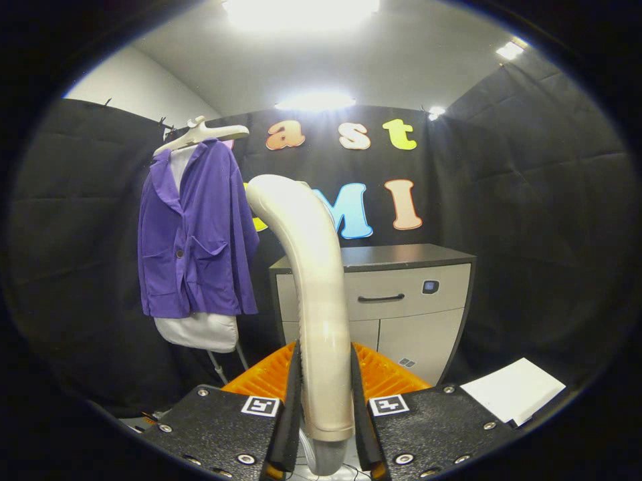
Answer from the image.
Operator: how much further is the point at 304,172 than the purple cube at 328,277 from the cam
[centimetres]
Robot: I don't see the purple cube anywhere in the frame.
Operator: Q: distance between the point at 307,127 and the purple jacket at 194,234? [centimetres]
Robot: approx 99.3 cm
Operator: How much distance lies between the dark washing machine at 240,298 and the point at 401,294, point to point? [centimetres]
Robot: I don't see the dark washing machine anywhere in the frame.
